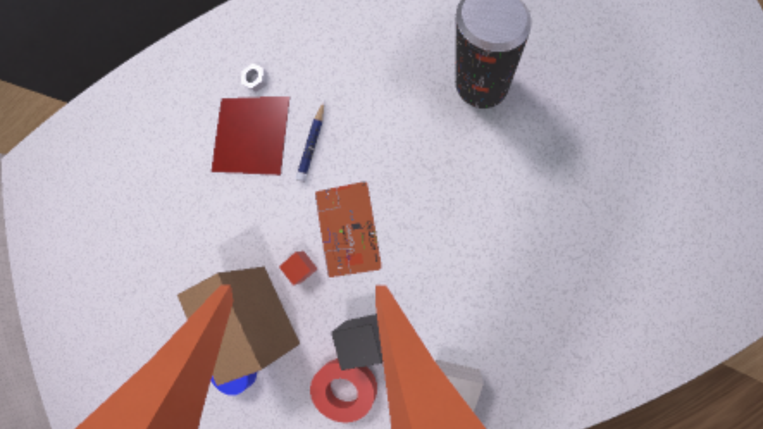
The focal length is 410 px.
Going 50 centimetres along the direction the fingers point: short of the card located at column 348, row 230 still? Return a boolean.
False
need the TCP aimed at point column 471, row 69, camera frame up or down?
Up
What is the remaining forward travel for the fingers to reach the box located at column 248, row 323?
Around 16.9 centimetres
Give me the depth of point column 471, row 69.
Around 28.6 centimetres
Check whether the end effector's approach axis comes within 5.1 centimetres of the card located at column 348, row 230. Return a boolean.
False
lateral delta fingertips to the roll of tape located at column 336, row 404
Right by 1.2 centimetres
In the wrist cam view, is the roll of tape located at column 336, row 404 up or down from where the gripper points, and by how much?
Down by 24.2 centimetres
